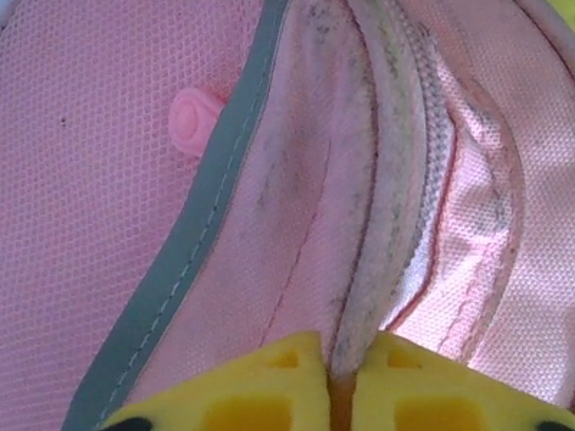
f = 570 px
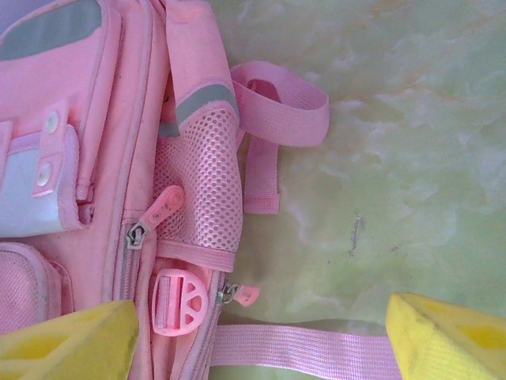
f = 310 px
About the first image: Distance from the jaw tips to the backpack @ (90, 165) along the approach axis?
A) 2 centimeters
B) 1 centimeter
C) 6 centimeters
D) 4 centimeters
C
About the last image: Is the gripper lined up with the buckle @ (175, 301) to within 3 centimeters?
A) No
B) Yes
A
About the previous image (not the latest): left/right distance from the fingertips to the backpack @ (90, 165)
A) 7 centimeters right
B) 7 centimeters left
B
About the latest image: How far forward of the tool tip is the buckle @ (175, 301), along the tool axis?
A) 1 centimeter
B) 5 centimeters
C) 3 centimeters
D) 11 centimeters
B
